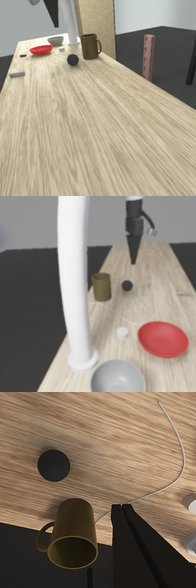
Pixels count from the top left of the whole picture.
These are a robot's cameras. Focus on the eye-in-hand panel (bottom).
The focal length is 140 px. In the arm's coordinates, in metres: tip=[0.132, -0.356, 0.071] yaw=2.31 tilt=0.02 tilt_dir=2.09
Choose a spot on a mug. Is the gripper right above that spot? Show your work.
Mug: at (69, 525)
Going straight down, the gripper lands at: (99, 458)
Gap right in the image ~ -0.060 m
Gap up in the image ~ -0.088 m
Image right, in the arm's axes = (cos(yaw), sin(yaw)) = (cos(2.31), sin(2.31)) = (-0.674, 0.739)
Image up, in the arm's axes = (-sin(yaw), cos(yaw)) = (-0.739, -0.674)
Move = gap right * image right + gap up * image up = -0.060 * (-0.674, 0.739) + (-0.088) * (-0.739, -0.674) = (0.105, 0.015) m
Target = tip + move = (0.132, -0.356) + (0.105, 0.015) = (0.237, -0.341) m
Distance to move = sqrt(0.105**2 + 0.015**2) = 0.106 m
Lined up (within 0.02 m)? 0.106 >= 0.02, so no
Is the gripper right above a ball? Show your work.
Ball: at (53, 465)
Going straight down, the gripper lands at: (99, 458)
Gap right in the image ~ -0.080 m
Gap up in the image ~ 0.008 m, after correcting for the viewing angle (in raw pixels, the point is below the landing spot)
Image right, in the arm's axes = (cos(yaw), sin(yaw)) = (cos(2.31), sin(2.31)) = (-0.674, 0.739)
Image up, in the arm's axes = (-sin(yaw), cos(yaw)) = (-0.739, -0.674)
Move = gap right * image right + gap up * image up = -0.080 * (-0.674, 0.739) + 0.008 * (-0.739, -0.674) = (0.048, -0.065) m
Target = tip + move = (0.132, -0.356) + (0.048, -0.065) = (0.180, -0.421) m
Distance to move = sqrt(0.048**2 + (-0.065)**2) = 0.081 m
Lined up (within 0.02 m)? 0.081 >= 0.02, so no
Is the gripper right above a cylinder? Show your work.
Cylinder: at (194, 502)
Going straight down, the gripper lands at: (99, 458)
Gap right in the image ~ 0.207 m
Gap up in the image ~ -0.098 m
Image right, in the arm's axes = (cos(yaw), sin(yaw)) = (cos(2.31), sin(2.31)) = (-0.674, 0.739)
Image up, in the arm's axes = (-sin(yaw), cos(yaw)) = (-0.739, -0.674)
Move = gap right * image right + gap up * image up = 0.207 * (-0.674, 0.739) + (-0.098) * (-0.739, -0.674) = (-0.067, 0.219) m
Target = tip + move = (0.132, -0.356) + (-0.067, 0.219) = (0.065, -0.137) m
Distance to move = sqrt((-0.067)**2 + 0.219**2) = 0.229 m
Lined up (within 0.02 m)? 0.229 >= 0.02, so no
